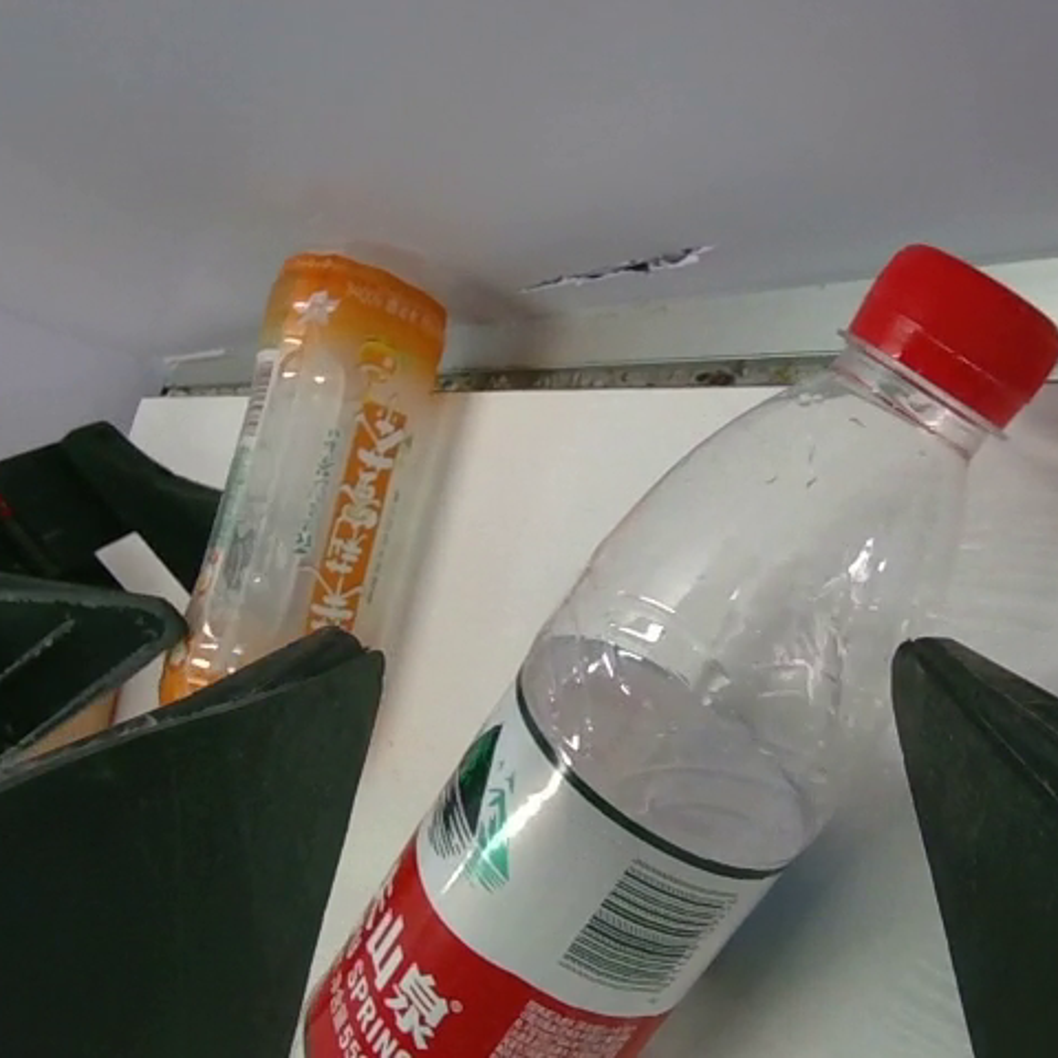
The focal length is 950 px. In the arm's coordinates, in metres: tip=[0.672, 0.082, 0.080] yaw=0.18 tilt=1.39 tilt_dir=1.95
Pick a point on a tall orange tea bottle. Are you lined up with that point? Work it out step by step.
Tall orange tea bottle: pixel (353, 336)
Going straight down, the gripper lands at: (631, 641)
Error right in the picture ≈ -0.158 m
Error up in the picture ≈ 0.148 m
Picture right, in the arm's axes = (cos(yaw), sin(yaw)) = (cos(0.18), sin(0.18)) = (0.984, 0.179)
Picture up, in the arm's axes = (-sin(yaw), cos(yaw)) = (-0.179, 0.984)
Move = error right × picture right + error up × picture up = -0.158 × (0.984, 0.179) + 0.148 × (-0.179, 0.984) = (-0.182, 0.117) m
New position = tip + move = (0.672, 0.082) + (-0.182, 0.117) = (0.490, 0.199) m
Distance to move = √((-0.182)² + 0.117²) = 0.216 m
Lined up (within 0.02 m)? 0.216 ≥ 0.02, so no
